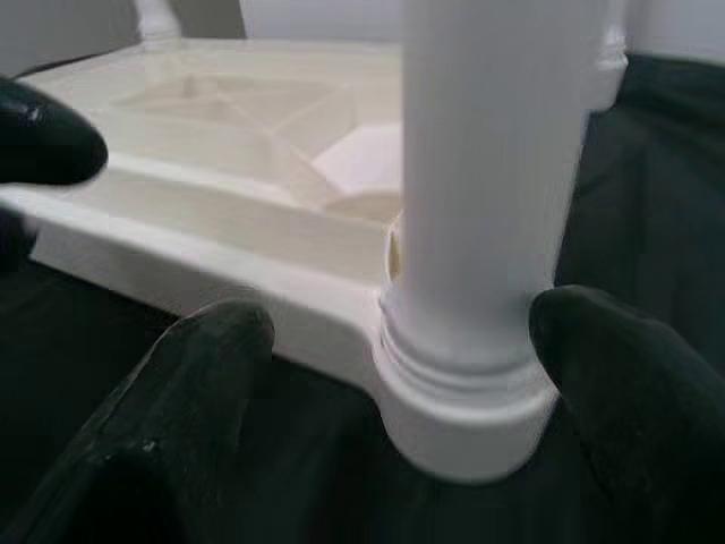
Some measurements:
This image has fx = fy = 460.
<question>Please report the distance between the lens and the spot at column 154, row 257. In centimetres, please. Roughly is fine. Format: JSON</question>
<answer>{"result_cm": 17}</answer>
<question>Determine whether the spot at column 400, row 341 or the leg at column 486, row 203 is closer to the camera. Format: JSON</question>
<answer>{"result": "leg at column 486, row 203"}</answer>
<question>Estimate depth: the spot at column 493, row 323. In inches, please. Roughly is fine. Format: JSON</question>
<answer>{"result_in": 4}</answer>
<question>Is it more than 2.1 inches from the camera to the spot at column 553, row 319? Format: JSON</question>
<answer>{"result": true}</answer>
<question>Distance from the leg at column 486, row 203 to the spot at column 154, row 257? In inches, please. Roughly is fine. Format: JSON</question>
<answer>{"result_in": 5}</answer>
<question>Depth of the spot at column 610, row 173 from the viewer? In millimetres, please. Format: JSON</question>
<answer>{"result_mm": 303}</answer>
